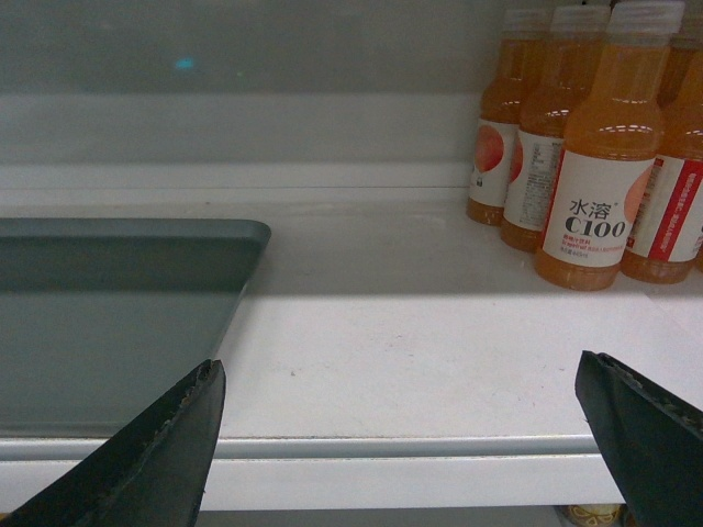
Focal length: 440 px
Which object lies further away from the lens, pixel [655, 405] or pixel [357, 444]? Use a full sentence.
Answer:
In terms of distance to the camera, between pixel [655, 405] and pixel [357, 444] the larger belongs to pixel [357, 444].
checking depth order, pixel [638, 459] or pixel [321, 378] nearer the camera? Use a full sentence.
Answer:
The nearer to the camera, of pixel [638, 459] and pixel [321, 378], is pixel [638, 459].
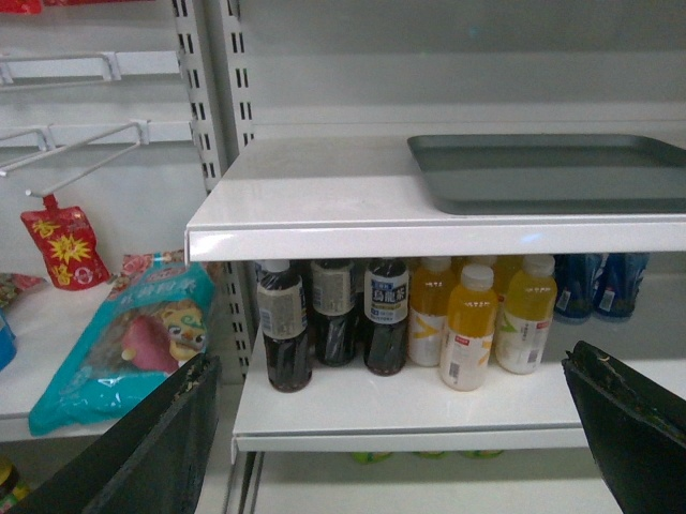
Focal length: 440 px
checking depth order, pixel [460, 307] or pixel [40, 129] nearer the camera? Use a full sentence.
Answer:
The nearer to the camera, of pixel [460, 307] and pixel [40, 129], is pixel [460, 307].
